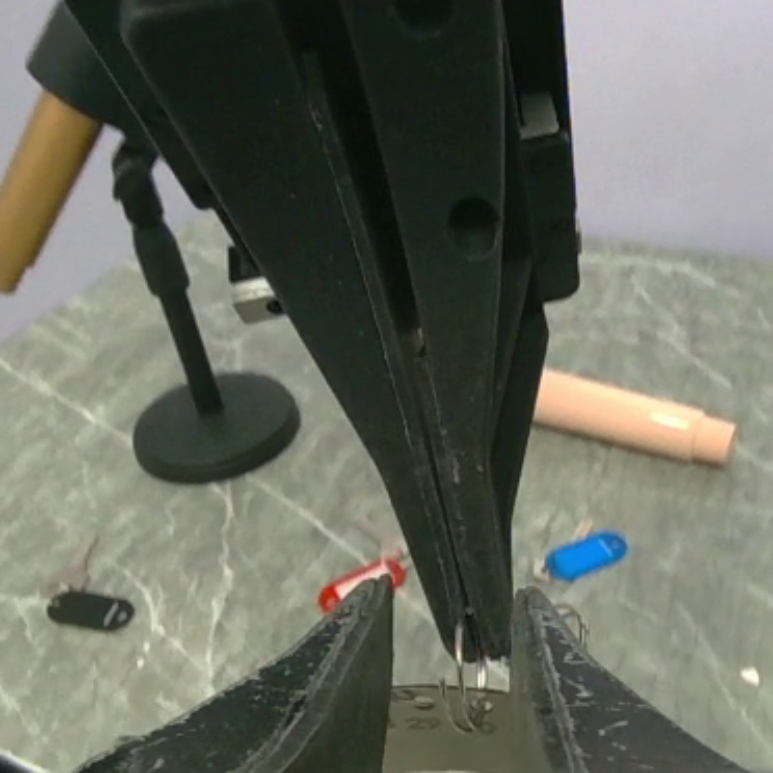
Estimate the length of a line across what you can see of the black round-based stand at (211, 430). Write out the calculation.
True span ≈ 10.6 cm
Edge pixels: (136, 450), (295, 408)
Apparent span = √((295 − 136)² + (450 − 408)²) = 164 px
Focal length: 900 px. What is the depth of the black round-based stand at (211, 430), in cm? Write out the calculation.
Distance = focal length × true span / apparent span = 900 × 10.6 / 164 = 58.2 cm
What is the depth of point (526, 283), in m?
0.19
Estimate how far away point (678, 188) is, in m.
0.78
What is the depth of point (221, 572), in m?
0.51
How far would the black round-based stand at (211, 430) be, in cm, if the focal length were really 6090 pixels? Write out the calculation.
Distance = focal length × true span / apparent span = 6090 × 10.6 / 164 = 393.6 cm
